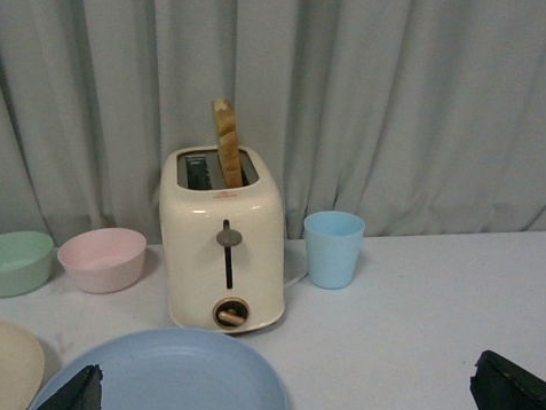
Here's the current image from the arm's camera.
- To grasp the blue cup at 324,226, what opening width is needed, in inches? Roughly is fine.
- Roughly 3in.
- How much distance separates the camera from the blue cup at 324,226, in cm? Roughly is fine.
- Roughly 61cm.
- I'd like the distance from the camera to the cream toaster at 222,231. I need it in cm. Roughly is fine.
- Roughly 43cm.
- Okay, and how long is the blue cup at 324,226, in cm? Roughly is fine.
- Roughly 10cm.
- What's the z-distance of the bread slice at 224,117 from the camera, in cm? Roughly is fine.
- Roughly 48cm.
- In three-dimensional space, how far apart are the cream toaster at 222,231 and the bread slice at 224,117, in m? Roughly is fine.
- Roughly 0.13m.
